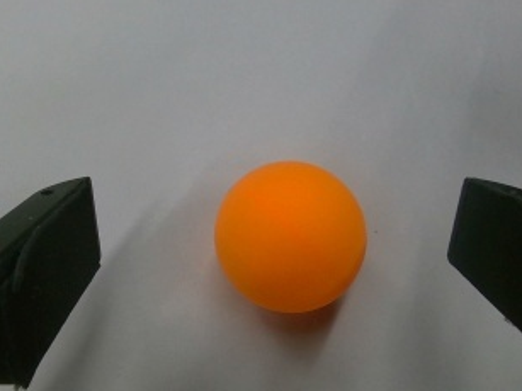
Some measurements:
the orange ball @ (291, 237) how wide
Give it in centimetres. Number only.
3.7

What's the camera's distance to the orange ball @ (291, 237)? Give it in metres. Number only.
0.083

